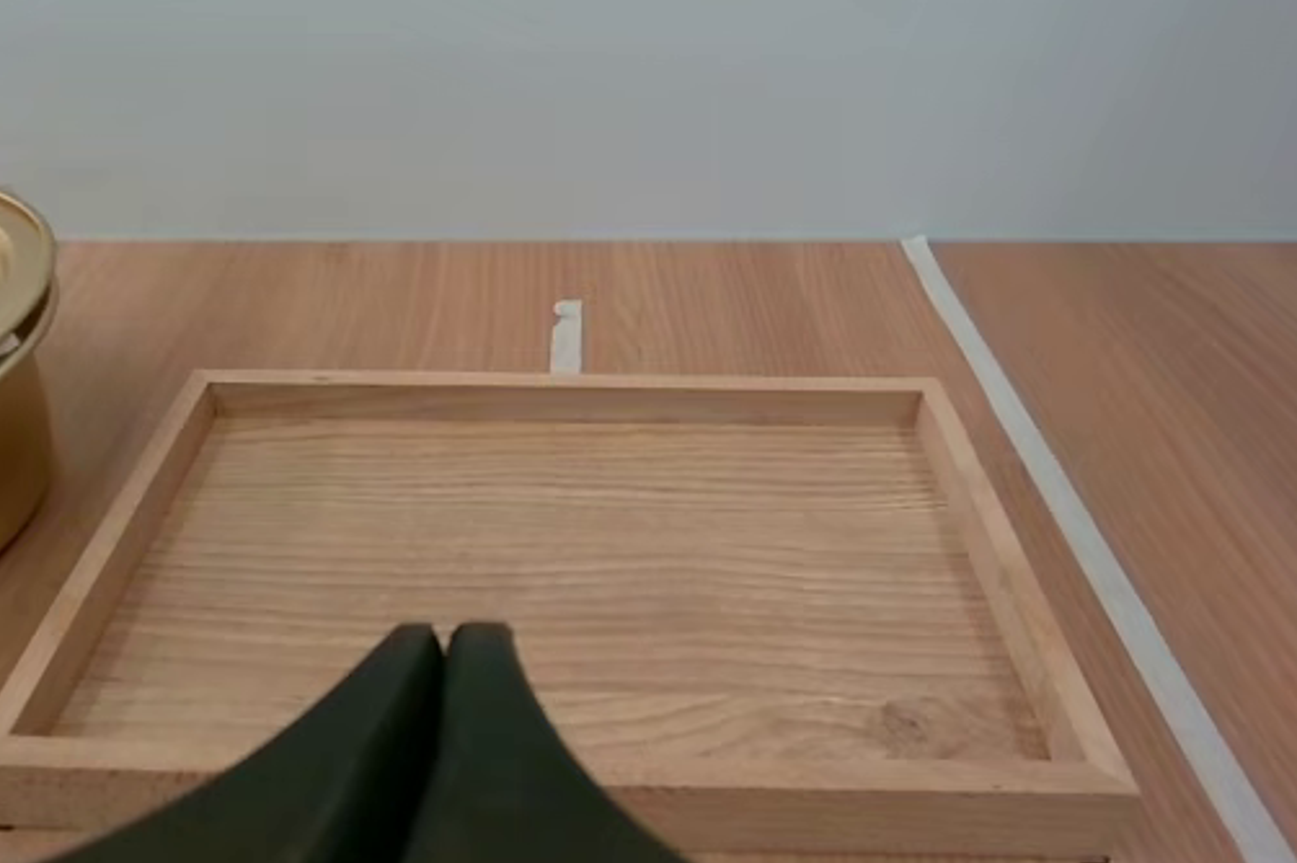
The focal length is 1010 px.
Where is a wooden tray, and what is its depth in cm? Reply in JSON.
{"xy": [766, 587], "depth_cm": 28.5}
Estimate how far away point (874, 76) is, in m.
0.43
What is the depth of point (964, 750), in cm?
24.0
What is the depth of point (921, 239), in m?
0.48
